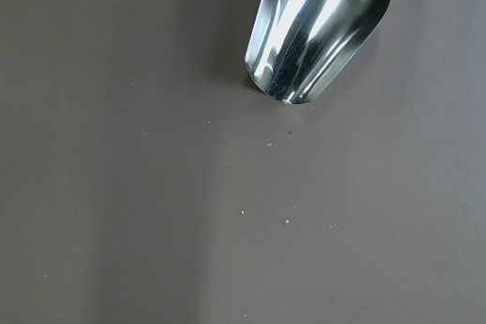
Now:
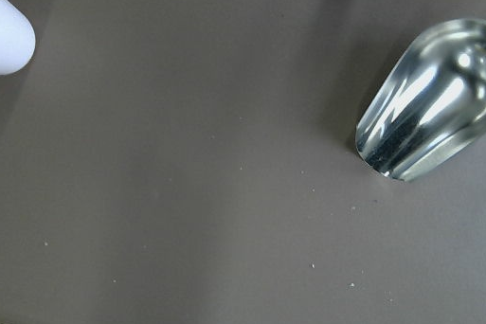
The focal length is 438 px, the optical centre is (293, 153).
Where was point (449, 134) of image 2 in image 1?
[340, 41]
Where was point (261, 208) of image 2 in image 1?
[176, 167]
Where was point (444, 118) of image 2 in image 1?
[332, 28]
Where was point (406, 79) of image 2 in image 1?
[280, 0]
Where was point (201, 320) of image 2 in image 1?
[143, 294]
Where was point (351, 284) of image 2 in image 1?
[287, 221]
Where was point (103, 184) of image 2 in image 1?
[11, 181]
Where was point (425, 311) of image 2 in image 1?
[369, 230]
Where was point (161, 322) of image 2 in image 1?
[103, 306]
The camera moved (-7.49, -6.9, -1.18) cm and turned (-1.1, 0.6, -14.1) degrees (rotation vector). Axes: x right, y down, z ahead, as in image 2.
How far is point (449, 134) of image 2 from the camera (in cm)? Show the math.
Match in image 1: (340, 41)
Lens distortion: small
Corrected for the turn = (340, 41) rotated by (1.1, -0.6, 14.1) degrees = (363, 47)
Parallax in y = 47 - 134 = -87 px
Pixels from centre = 47 - 153 = -106 px
Depth = (focal length * move down - pixels from centre * move ahead) / parallax = (438 * (-6.9) - (-106) * (-1.18)) / (-87) = (-3022.2 - 125.08) / (-87) = -3147.28 / (-87) = 36.2 cm
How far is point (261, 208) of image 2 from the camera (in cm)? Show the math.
Match in image 1: (176, 167)
Lens distortion: small
Corrected for the turn = (176, 167) rotated by (1.1, -0.6, 14.1) degrees = (172, 129)
Parallax in x = 172 - 261 = -89 px
Pixels from centre = 172 - 293 = -121 px
Depth = (focal length * move right - pixels from centre * move ahead) / parallax = (438 * (-7.49) - (-121) * (-1.18)) / (-89) = (-3280.62 - 142.78) / (-89) = -3423.4 / (-89) = 38.5 cm
